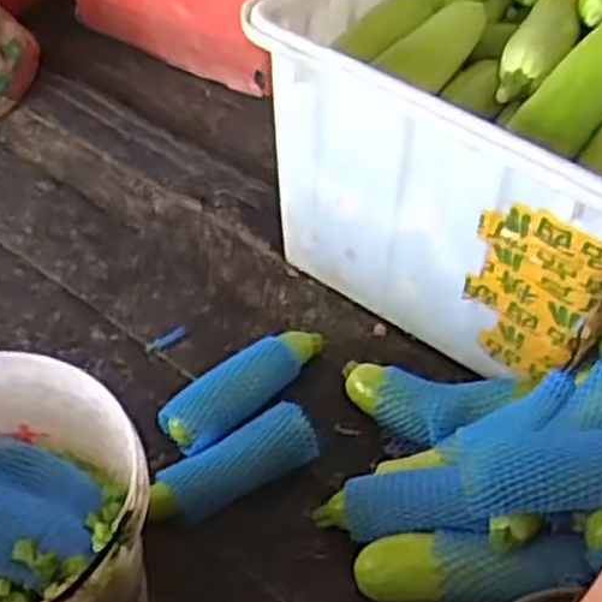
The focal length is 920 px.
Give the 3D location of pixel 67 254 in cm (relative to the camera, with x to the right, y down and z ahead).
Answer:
(-29.8, -5.9, 120.3)

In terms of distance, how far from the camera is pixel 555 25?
107.8 centimetres

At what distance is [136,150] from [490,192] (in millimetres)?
653

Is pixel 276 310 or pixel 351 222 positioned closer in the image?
pixel 351 222

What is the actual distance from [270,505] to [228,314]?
0.981 feet

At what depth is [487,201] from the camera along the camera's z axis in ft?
2.911

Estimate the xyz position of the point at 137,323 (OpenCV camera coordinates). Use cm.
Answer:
(-20.1, 2.9, 115.1)

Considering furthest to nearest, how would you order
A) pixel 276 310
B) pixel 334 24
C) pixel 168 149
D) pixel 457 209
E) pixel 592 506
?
pixel 168 149 → pixel 276 310 → pixel 334 24 → pixel 457 209 → pixel 592 506

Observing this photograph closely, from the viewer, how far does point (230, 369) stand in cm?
103.2

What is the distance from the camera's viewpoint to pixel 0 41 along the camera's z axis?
1.389m

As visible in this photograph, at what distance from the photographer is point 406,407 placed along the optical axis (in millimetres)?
997

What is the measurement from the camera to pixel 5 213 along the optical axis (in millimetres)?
1270

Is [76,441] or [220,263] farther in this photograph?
[220,263]

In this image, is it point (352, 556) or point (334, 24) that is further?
point (334, 24)

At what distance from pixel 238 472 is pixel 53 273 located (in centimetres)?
39.1

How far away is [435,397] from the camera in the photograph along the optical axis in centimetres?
99.4

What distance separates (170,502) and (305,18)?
53.4 centimetres

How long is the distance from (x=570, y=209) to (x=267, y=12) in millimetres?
372

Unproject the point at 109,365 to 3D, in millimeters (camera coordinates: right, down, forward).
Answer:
(-224, 77, 1098)

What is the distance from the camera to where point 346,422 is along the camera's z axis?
1.037 m

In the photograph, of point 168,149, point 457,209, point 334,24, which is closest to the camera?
point 457,209

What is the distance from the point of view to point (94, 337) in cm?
113.0

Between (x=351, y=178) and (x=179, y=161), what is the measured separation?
0.413 meters
